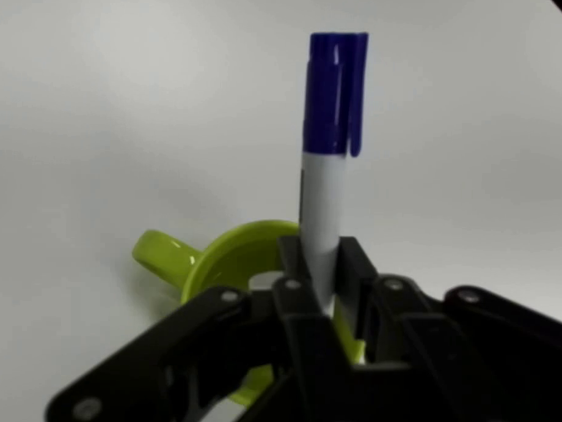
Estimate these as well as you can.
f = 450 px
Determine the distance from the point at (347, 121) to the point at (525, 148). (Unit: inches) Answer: Approx. 10.5 inches.
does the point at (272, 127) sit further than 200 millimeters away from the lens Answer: Yes.
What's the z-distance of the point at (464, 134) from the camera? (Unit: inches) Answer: Approx. 13.9 inches.
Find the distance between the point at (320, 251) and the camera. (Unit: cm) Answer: Approx. 15.6 centimeters.
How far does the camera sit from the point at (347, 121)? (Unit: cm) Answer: Approx. 14.7 centimeters.
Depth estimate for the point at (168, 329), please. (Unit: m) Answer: Approx. 0.104 meters.
